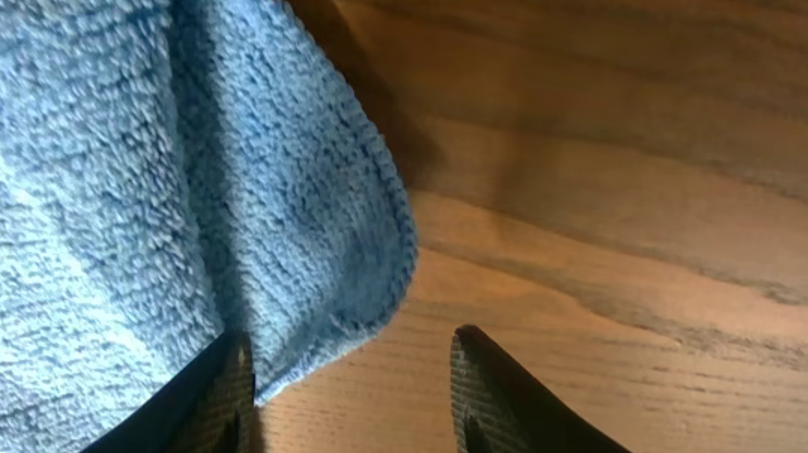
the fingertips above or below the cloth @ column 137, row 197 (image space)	below
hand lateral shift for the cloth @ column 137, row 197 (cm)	left: 4.3
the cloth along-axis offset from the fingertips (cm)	1.8
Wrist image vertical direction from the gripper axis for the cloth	up
